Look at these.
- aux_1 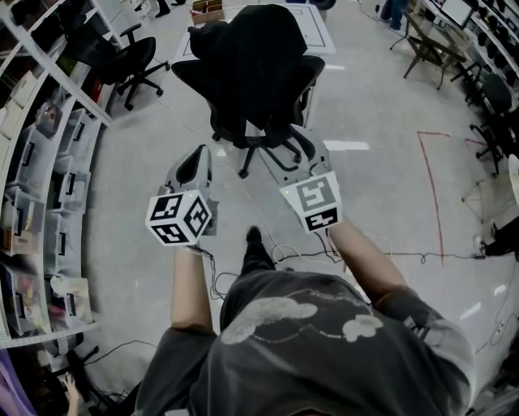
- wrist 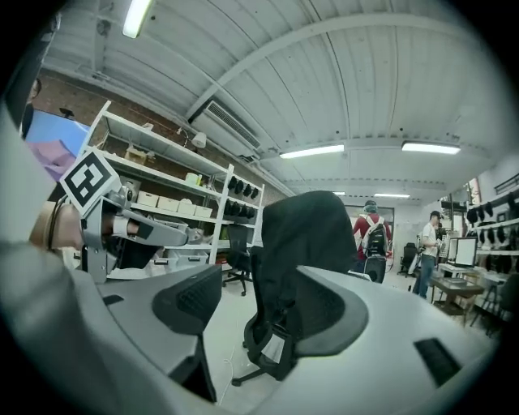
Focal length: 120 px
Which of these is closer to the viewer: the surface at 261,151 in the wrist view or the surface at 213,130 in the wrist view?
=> That's the surface at 213,130 in the wrist view.
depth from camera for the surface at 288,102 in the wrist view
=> It's 1.54 m away.
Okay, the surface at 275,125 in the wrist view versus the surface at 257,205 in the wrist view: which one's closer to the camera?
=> The surface at 275,125 in the wrist view, by the look of it.
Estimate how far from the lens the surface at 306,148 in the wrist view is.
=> Estimated at 2.06 m.
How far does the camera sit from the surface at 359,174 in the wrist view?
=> 2.98 m, roughly.
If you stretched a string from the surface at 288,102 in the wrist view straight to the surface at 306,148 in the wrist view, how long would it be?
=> roughly 0.86 m
